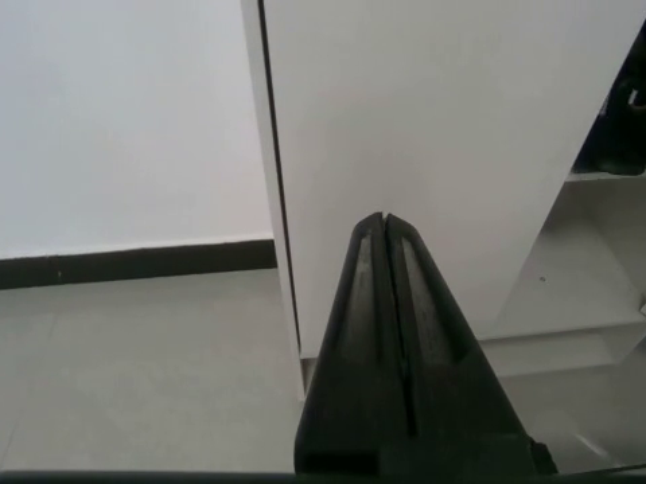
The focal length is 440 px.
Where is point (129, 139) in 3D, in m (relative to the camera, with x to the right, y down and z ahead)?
(-0.222, -0.119, 0.514)

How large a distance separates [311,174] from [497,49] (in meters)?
0.130

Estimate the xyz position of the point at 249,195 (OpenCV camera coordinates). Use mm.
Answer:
(-96, -61, 581)

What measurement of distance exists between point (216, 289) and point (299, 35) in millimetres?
483

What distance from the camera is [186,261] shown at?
638mm

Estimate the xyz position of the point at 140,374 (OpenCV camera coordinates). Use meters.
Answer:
(-0.237, 0.172, 0.575)

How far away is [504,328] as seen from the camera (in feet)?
1.591

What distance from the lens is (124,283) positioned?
653 mm

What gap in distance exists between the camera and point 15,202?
0.557m

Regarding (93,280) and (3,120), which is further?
(93,280)

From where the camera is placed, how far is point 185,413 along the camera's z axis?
0.544m

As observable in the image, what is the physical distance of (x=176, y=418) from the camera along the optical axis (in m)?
0.541

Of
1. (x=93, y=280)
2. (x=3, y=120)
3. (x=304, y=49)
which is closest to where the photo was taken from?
(x=304, y=49)

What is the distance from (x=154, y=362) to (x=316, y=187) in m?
0.415

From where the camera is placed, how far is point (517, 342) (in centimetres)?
58.1

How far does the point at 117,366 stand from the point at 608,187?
696mm

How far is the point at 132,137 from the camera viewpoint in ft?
1.685

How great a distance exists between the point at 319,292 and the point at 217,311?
0.297 metres

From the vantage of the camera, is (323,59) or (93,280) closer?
(323,59)

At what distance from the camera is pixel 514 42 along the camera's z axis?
0.235 meters

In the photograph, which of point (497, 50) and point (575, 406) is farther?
point (575, 406)

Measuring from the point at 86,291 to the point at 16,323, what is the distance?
0.312ft

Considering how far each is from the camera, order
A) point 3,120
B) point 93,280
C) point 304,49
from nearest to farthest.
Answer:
point 304,49 < point 3,120 < point 93,280
